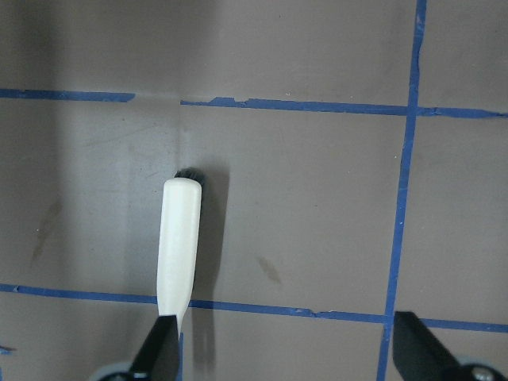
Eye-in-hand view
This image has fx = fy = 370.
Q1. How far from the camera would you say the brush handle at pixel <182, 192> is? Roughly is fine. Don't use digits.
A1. thirty-six centimetres

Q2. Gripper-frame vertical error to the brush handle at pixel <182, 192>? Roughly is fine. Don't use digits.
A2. three centimetres up

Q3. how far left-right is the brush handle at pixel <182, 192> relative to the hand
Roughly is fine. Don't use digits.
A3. eight centimetres left

